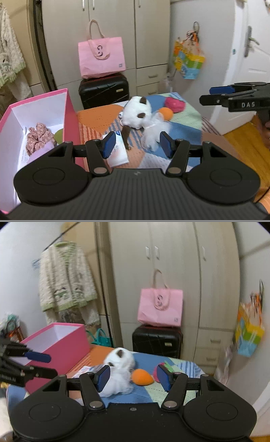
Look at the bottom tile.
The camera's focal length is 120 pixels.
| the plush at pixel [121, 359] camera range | 30.4 cm |
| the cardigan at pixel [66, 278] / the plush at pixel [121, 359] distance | 97.6 cm |
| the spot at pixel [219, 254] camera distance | 58.6 cm |
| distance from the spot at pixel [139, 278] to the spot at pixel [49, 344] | 78.4 cm |
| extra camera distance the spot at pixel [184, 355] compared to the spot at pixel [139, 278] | 17.2 cm |
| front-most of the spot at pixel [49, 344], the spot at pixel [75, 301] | The spot at pixel [49, 344] |
